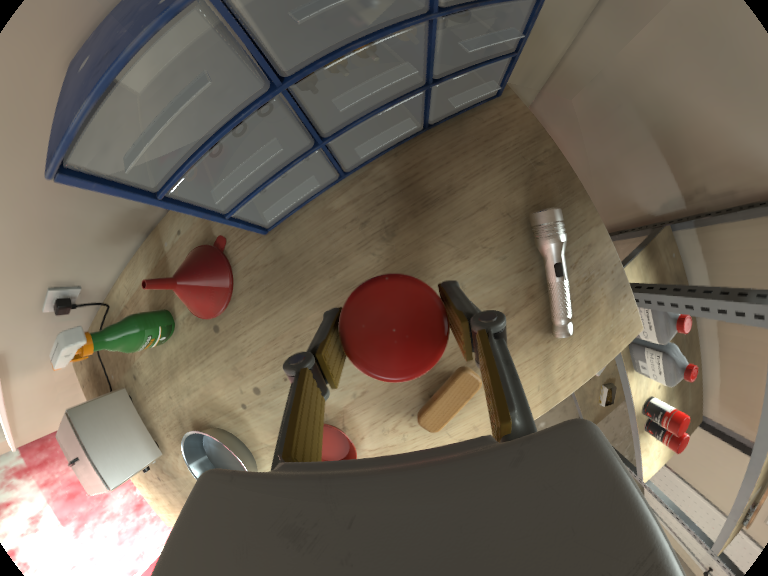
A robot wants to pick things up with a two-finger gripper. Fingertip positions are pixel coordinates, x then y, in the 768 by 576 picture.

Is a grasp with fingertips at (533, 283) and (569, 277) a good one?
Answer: Yes

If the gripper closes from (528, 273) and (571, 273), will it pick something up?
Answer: Yes

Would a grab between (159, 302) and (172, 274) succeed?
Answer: Yes

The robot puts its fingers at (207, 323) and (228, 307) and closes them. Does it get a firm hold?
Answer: No

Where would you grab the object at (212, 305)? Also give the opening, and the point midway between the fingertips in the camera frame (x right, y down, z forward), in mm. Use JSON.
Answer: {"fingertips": [[164, 305], [167, 262]], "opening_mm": 54, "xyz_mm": [-276, -5, 275]}

